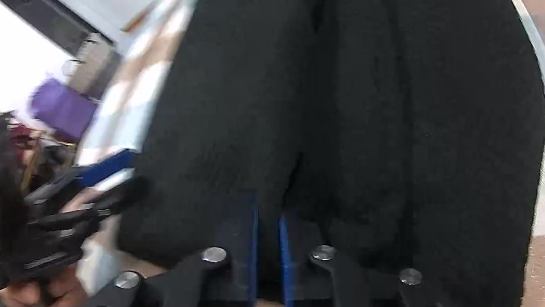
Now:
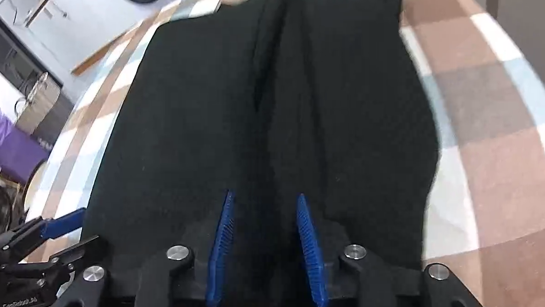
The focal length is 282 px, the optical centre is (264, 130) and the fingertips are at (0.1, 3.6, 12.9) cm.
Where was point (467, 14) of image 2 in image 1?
out of view
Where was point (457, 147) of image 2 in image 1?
out of view
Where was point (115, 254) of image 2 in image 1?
[160, 202]
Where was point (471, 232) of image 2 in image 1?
out of view
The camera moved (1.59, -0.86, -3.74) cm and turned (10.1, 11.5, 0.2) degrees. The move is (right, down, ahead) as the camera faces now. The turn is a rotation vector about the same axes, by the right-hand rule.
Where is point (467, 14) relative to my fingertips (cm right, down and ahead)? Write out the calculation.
Match in image 1: out of view, so can't triangulate
Depth by eye ≈ 20.2 cm
Right of the camera ≈ 19.7 cm
Down from the camera ≈ -11.2 cm
From the fingertips = (right, down, depth) - fingertips = (19.7, -11.2, 20.2) - (0.1, 3.6, 12.9) = (19.6, -14.8, 7.3) cm
Between the fingers? no
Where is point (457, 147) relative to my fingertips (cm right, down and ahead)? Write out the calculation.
Match in image 1: out of view, so can't triangulate
Depth by eye ≈ 14.9 cm
Right of the camera ≈ 12.4 cm
Down from the camera ≈ 1.1 cm
From the fingertips = (right, down, depth) - fingertips = (12.4, 1.1, 14.9) - (0.1, 3.6, 12.9) = (12.3, -2.5, 2.0) cm
Between the fingers? no
